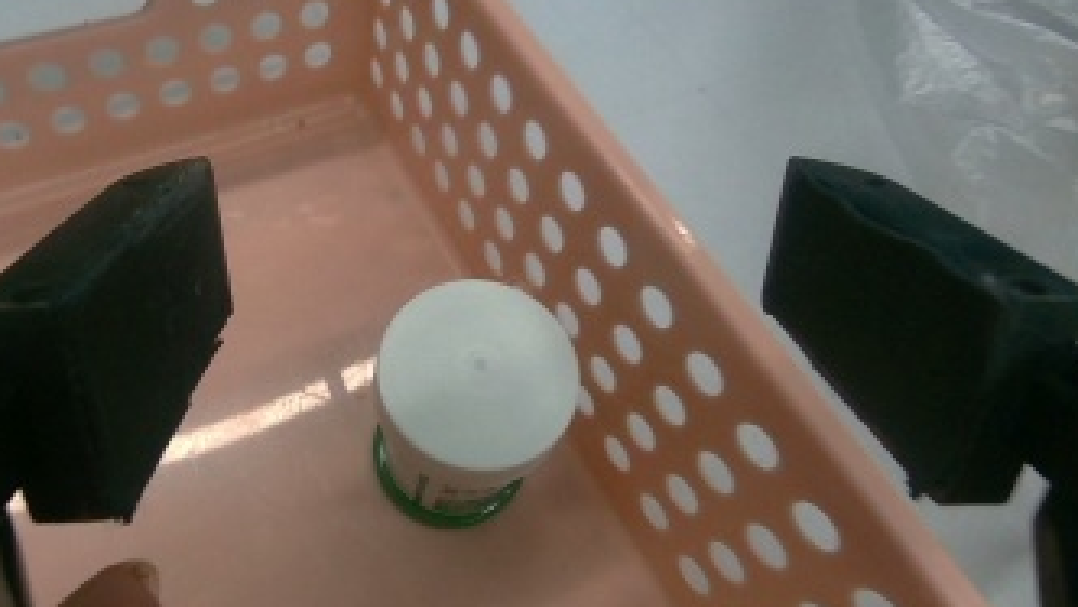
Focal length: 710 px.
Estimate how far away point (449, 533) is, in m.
0.172
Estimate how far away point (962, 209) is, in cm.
25.0
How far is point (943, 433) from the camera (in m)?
0.074
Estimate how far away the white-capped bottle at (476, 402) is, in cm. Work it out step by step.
Real span ≈ 3.8 cm
Edge pixels: (378, 402), (576, 402)
Apparent span = 576 - 378 = 198 px
Distance from the camera = focal length · real span / apparent span = 710 · 3.8 / 198 = 13.6 cm
